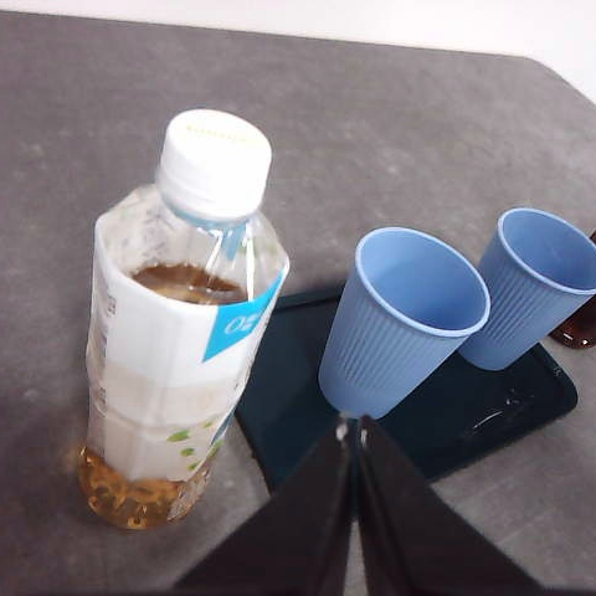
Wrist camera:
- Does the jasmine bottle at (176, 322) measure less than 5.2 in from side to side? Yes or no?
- Yes.
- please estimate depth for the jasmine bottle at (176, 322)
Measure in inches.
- 6.8 in.
